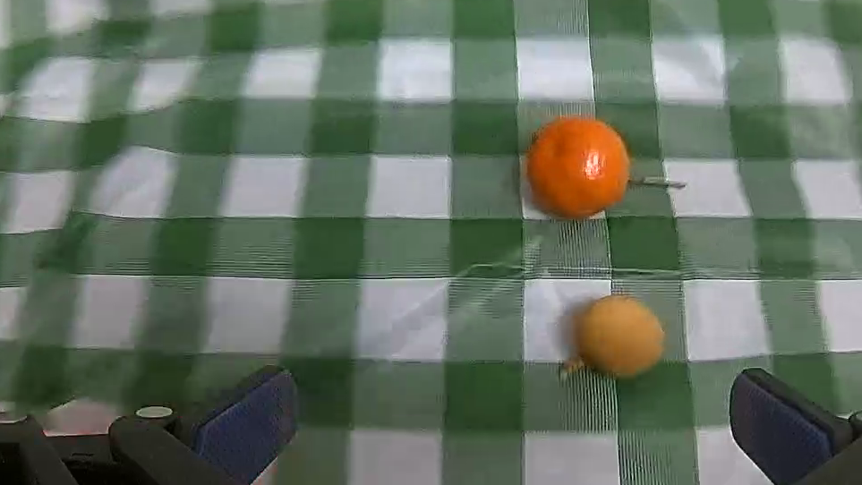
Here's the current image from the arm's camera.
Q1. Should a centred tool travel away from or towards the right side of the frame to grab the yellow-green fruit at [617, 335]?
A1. Towards

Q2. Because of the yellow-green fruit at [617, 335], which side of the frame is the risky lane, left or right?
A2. Right

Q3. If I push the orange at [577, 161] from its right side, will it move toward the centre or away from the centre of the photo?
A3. Toward the centre

